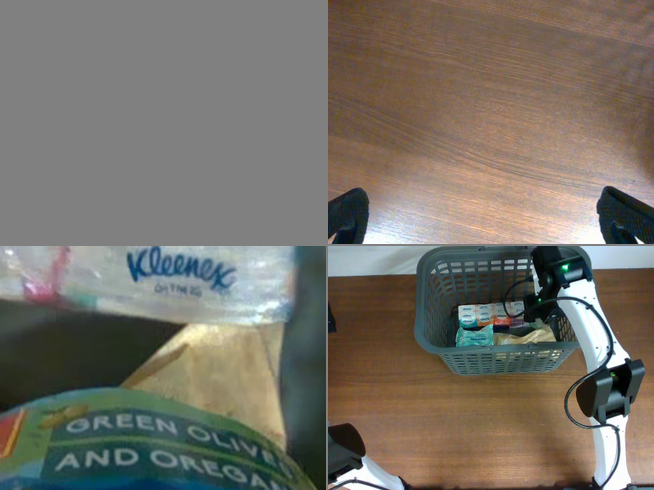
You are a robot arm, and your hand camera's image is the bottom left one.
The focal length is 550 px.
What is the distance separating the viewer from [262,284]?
0.438 ft

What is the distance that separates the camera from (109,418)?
0.07m

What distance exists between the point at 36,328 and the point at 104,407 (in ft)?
0.44

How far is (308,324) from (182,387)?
0.06 meters

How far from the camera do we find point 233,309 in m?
0.14

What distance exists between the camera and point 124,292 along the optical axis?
13.3cm

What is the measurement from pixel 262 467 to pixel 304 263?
0.463ft

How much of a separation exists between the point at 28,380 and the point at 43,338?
0.02 metres

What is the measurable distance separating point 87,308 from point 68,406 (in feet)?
0.20

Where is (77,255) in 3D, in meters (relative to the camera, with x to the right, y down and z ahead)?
(-0.021, -0.027, 0.130)

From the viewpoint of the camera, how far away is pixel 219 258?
0.434 ft

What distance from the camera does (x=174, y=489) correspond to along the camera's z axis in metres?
0.06

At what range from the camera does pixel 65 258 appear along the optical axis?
0.428ft

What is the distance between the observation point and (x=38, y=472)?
6.5 centimetres

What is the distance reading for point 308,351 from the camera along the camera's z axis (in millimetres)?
209

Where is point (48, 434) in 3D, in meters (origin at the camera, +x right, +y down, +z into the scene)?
(-0.015, 0.009, 0.072)

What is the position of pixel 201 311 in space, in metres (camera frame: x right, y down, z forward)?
(0.009, -0.014, 0.135)
